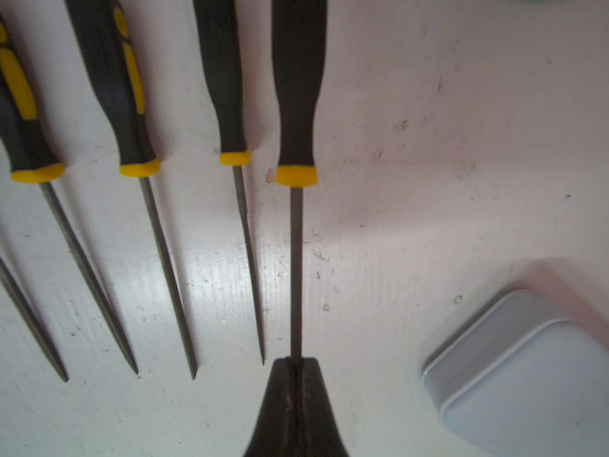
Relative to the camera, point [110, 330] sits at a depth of 6 inches.
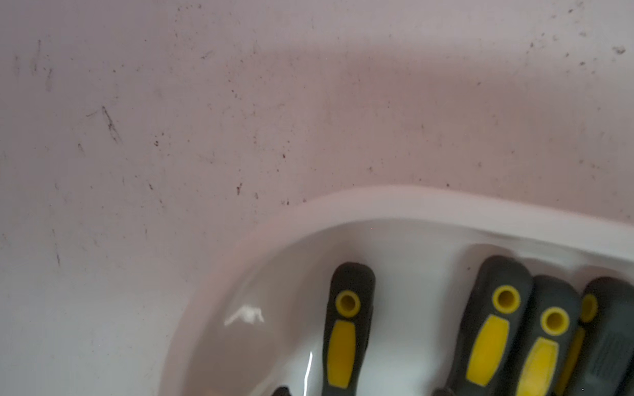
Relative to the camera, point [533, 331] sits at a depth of 4 inches.
